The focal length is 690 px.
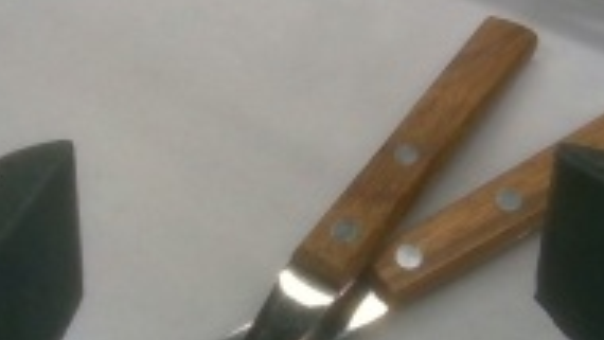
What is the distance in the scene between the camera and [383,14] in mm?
215

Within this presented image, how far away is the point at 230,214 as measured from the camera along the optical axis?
0.179 meters

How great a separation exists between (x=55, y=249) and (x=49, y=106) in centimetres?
12.8

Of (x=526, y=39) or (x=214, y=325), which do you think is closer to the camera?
(x=214, y=325)

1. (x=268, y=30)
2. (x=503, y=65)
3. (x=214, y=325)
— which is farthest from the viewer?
(x=268, y=30)

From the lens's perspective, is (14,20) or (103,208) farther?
(14,20)

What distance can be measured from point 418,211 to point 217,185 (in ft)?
0.171

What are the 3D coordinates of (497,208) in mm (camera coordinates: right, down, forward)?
(44, 9, 163)

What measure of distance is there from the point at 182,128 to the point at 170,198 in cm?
2.3

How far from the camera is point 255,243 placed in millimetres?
174

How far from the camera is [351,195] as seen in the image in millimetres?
158

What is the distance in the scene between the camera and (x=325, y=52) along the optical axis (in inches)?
8.18

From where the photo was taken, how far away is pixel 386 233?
0.157m

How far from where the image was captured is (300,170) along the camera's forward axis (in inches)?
7.30

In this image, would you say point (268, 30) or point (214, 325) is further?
point (268, 30)

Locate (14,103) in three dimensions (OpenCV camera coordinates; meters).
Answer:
(-0.088, -0.020, 0.205)

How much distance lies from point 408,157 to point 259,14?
8.2 centimetres

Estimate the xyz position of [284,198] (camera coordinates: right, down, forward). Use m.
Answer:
(-0.005, 0.007, 0.181)

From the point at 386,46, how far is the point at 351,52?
11 mm

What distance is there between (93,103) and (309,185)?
0.235 ft

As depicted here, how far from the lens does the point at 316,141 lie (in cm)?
19.0

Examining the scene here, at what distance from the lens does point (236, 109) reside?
19.8 cm

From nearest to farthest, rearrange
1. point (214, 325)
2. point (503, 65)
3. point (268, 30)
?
point (214, 325), point (503, 65), point (268, 30)
